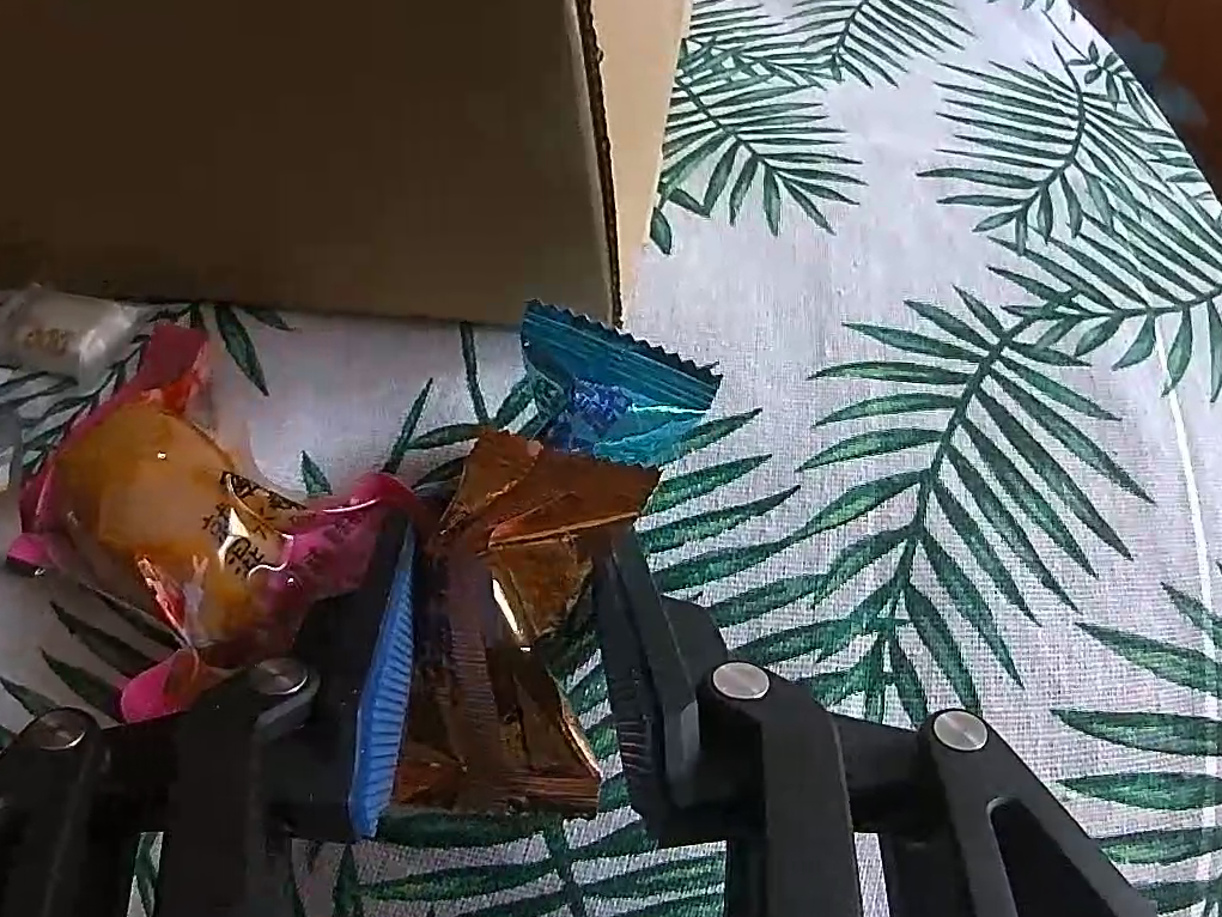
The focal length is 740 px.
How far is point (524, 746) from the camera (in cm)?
10.0
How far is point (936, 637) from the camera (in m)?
0.106
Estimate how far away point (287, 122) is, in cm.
13.7
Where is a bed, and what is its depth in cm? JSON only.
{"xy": [1003, 394], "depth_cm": 13.5}
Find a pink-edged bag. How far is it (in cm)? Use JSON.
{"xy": [190, 527], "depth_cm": 11.5}
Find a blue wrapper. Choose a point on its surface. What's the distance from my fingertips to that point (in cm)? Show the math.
Where the fingertips would meet: at (510, 554), depth: about 12.9 cm
Blue wrapper: at (608, 394), depth: about 12.6 cm
Ahead = object depth - fingertip depth = 12.6 - 12.9 = -0.3 cm
Right of the fingertips: about 1.7 cm
Down from the fingertips: about -2.9 cm
Total distance = sqrt(ahead^2 + right^2 + down^2) = sqrt((-0.3)^2 + 1.7^2 + (-2.9)^2) = 3.4 cm
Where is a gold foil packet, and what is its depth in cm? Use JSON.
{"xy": [511, 633], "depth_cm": 10.1}
